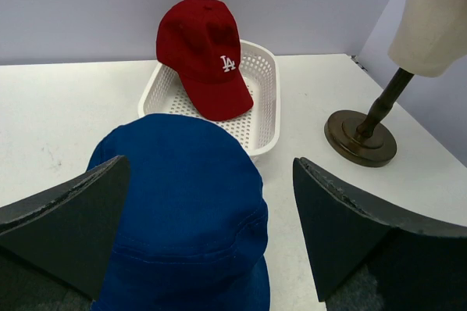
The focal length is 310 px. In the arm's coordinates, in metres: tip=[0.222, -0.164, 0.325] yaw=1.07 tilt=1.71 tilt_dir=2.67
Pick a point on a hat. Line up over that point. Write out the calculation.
Hat: pixel (181, 201)
Going straight down, the gripper lands at: (190, 242)
Offset right in the picture ≈ -0.010 m
Offset up in the picture ≈ 0.028 m
Picture right, in the arm's axes = (cos(yaw), sin(yaw)) = (cos(1.07), sin(1.07)) = (0.480, 0.877)
Picture up, in the arm's axes = (-sin(yaw), cos(yaw)) = (-0.877, 0.480)
Move = offset right × picture right + offset up × picture up = -0.010 × (0.480, 0.877) + 0.028 × (-0.877, 0.480) = (-0.029, 0.005) m
Target = tip + move = (0.222, -0.164) + (-0.029, 0.005) = (0.193, -0.159) m
Distance to move = √((-0.029)² + 0.005²) = 0.029 m
Already lined up (within 0.02 m)? 0.029 ≥ 0.02, so no
